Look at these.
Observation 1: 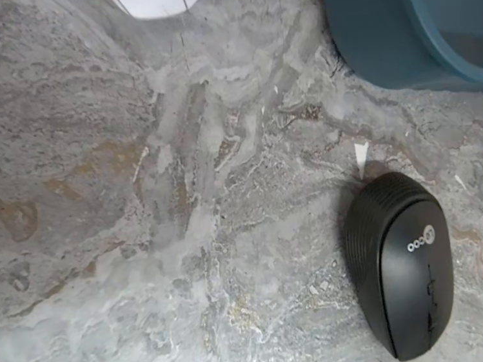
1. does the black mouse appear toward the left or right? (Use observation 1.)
right
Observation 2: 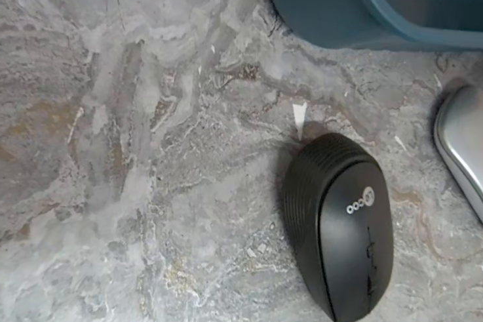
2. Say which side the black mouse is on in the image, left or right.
right
